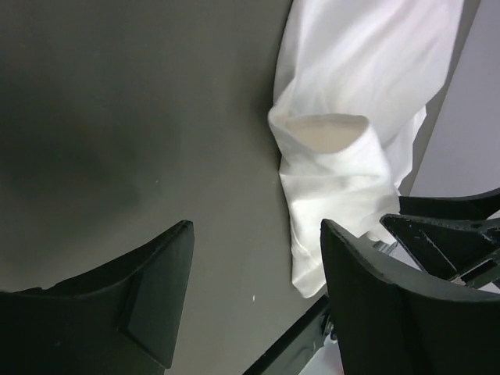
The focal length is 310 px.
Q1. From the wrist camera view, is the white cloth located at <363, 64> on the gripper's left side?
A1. no

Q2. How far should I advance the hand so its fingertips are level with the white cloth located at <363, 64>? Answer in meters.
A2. 0.15 meters

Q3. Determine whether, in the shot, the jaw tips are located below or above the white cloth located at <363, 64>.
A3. below

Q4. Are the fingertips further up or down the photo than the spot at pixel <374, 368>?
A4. up

